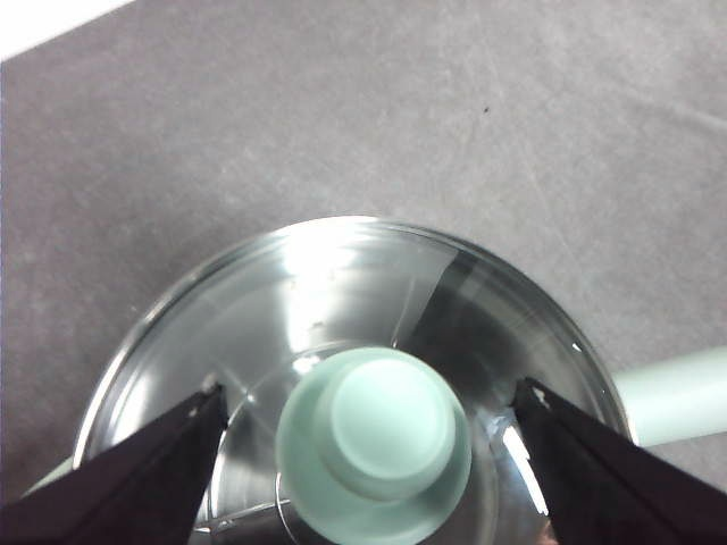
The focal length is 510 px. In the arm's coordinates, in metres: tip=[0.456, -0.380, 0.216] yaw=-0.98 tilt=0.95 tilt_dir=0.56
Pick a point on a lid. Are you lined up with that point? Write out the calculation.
Lid: pixel (314, 290)
Going straight down, the gripper lands at: (376, 397)
Gap right in the picture ≈ -0.021 m
Gap up in the picture ≈ 0.055 m
Picture right, in the arm's axes = (cos(yaw), sin(yaw)) = (cos(-0.98), sin(-0.98)) = (0.557, -0.830)
Picture up, in the arm's axes = (-sin(yaw), cos(yaw)) = (0.830, 0.557)
Move = gap right × picture right + gap up × picture up = -0.021 × (0.557, -0.830) + 0.055 × (0.830, 0.557) = (0.034, 0.048) m
New position = tip + move = (0.456, -0.380) + (0.034, 0.048) = (0.490, -0.332) m
Length of the move = √(0.034² + 0.048²) = 0.059 m
Lined up (within 0.02 m)? 0.059 ≥ 0.02, so no
